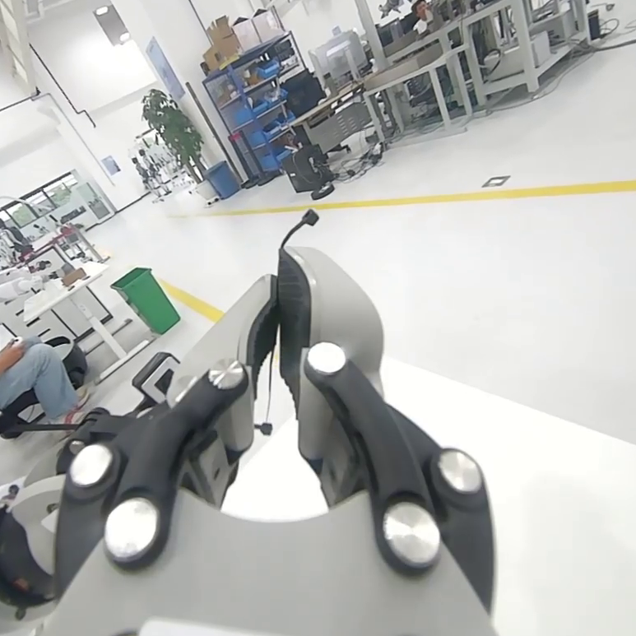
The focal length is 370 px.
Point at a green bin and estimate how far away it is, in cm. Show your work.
Location: (139, 285)
Edges: (127, 273), (172, 326)
Span in the image = √((172 − 127)² + (326 − 273)²) = 70 px
Actual span ≈ 49.0 cm
Distance from the camera = focal length × actual span ÷ span in the image = 370 × 49.0 ÷ 70 = 259.0 cm
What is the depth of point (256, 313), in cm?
10.5
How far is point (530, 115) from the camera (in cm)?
273.6
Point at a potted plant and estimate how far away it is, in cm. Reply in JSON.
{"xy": [164, 117], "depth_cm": 536.0}
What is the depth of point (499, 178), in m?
2.198
